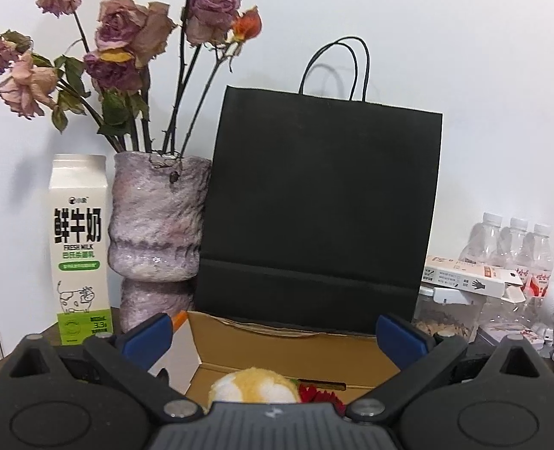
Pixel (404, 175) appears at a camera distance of 31.8 cm.
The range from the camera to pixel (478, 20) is 39.1 cm.
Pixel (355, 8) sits 40.6 cm from the camera.
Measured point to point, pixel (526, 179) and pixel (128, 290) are 63.4 cm apart.
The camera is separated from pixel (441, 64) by 40.9 cm.
